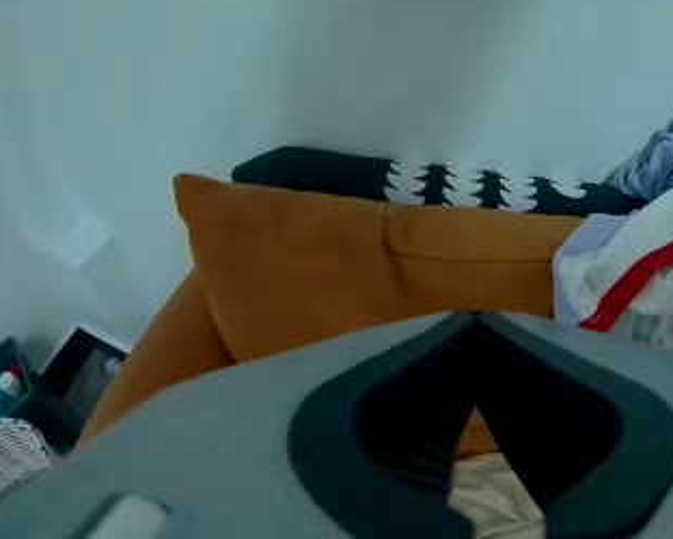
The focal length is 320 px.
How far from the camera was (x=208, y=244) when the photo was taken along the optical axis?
27.5 cm

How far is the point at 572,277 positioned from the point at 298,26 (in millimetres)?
362

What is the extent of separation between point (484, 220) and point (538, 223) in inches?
1.98

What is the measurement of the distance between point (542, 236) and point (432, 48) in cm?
22.1

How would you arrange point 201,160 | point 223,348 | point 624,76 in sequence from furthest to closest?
point 201,160 → point 223,348 → point 624,76

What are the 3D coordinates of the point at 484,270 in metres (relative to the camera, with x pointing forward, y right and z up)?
(0.235, 0.108, -0.005)

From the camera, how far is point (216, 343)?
1.270 ft

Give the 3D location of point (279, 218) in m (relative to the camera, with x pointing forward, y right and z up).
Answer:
(0.258, -0.043, 0.036)

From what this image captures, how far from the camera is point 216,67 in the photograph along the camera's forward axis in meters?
0.373

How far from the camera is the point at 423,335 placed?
0.326 ft

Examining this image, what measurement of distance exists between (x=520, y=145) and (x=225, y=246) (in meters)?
0.316

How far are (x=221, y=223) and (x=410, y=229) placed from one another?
14.5 centimetres

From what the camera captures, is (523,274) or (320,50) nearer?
(523,274)

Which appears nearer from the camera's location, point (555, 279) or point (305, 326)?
point (555, 279)

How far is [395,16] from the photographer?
0.260 meters

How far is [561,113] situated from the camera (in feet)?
0.872

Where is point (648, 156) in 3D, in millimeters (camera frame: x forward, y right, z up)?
(249, 359, 111)

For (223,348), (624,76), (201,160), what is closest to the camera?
(624,76)

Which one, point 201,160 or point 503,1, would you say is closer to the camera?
point 503,1

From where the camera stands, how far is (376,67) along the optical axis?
0.307 metres

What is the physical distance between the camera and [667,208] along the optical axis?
172 millimetres

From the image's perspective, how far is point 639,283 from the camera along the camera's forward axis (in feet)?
0.562

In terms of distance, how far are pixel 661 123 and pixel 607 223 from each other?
0.635ft
